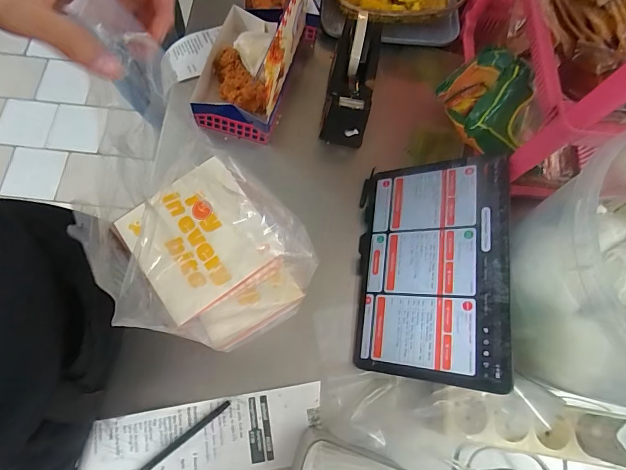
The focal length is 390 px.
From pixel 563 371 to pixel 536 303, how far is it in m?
0.07

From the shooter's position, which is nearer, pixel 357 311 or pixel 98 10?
pixel 98 10

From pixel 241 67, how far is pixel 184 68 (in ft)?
0.33

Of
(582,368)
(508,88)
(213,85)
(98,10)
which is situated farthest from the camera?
(213,85)

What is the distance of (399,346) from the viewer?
0.44m

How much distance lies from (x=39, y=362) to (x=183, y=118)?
0.42 metres

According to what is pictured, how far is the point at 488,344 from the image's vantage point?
1.295ft

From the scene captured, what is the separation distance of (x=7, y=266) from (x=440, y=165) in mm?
443

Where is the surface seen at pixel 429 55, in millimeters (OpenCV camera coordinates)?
(182, -282, 608)

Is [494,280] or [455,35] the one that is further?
[455,35]

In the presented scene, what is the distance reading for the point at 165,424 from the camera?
1.390 ft

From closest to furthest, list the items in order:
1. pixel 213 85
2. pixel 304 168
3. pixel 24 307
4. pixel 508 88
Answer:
pixel 24 307 < pixel 508 88 < pixel 213 85 < pixel 304 168

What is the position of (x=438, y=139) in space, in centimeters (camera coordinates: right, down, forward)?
(18.1, -14.0, 57.2)

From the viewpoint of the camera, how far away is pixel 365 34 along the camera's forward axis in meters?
0.50

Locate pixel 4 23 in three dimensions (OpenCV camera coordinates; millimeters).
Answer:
(-163, -112, 190)

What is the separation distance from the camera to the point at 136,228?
0.32 m

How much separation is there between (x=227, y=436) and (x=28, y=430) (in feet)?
0.66

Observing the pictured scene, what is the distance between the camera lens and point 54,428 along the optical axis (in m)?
0.32

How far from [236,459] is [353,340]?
0.18 meters

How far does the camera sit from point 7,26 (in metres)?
0.19

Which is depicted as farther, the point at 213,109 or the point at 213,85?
the point at 213,85

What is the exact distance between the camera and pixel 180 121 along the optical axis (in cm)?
59.4

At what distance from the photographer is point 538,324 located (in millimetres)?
414
